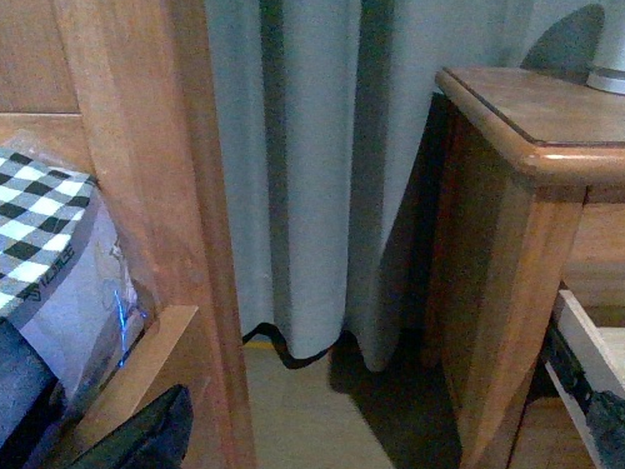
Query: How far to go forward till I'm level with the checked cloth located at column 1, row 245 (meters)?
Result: 0.131
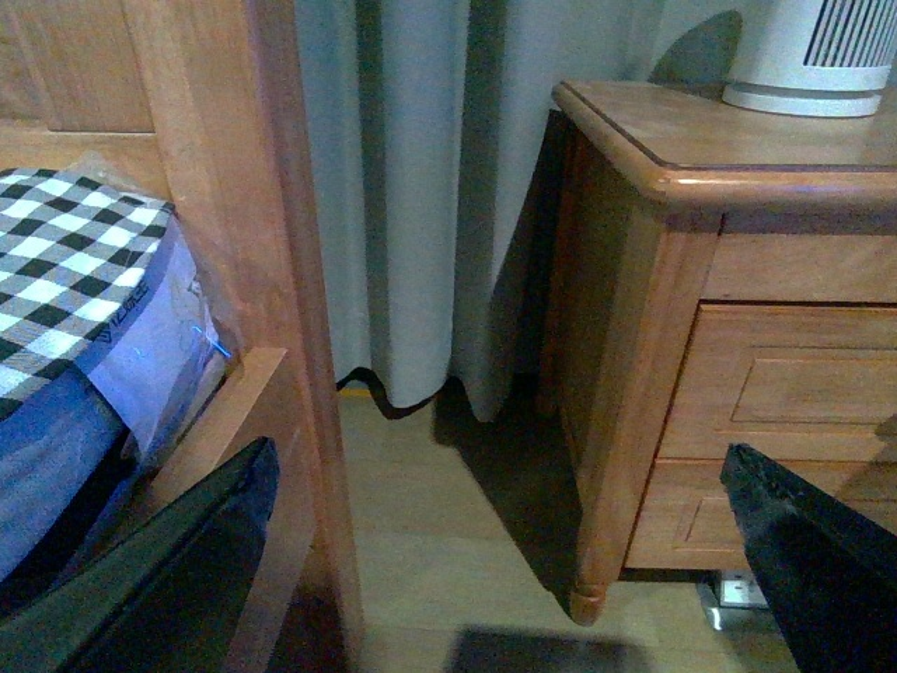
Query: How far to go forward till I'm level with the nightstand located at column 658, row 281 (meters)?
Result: 0.258
